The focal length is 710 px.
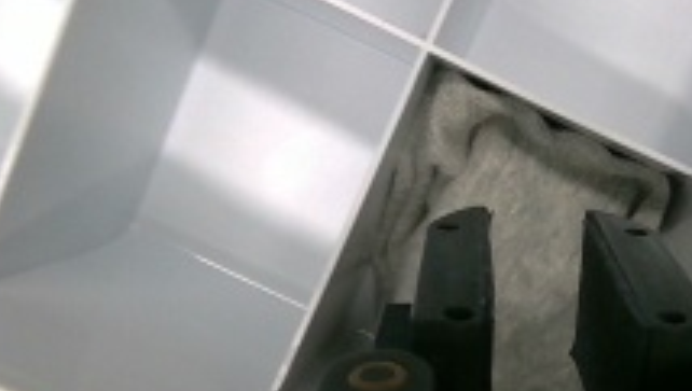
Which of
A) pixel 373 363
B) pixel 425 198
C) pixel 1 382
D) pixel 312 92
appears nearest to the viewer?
pixel 373 363

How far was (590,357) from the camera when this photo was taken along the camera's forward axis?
87 mm

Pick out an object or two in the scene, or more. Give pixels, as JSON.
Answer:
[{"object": "bunched grey sock", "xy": [506, 205]}]

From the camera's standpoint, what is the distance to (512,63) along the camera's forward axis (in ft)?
0.56

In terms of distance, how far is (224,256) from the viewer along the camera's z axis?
19.0 cm

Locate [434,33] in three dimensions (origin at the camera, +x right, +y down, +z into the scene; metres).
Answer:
(0.015, -0.027, 0.121)

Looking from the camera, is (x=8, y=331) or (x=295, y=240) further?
(x=295, y=240)

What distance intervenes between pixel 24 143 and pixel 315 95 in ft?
0.22

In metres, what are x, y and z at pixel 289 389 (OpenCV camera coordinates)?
(-0.011, 0.038, 0.138)

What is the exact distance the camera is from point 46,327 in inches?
5.49

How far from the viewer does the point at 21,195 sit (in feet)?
0.48

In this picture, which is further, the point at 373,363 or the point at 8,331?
the point at 8,331

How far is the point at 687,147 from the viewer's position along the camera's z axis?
0.477 feet

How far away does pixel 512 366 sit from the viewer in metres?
0.13

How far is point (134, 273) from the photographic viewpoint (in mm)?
175

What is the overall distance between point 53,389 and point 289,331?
0.06 m

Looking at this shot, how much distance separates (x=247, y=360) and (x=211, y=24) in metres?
0.09

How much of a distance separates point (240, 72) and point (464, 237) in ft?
0.36
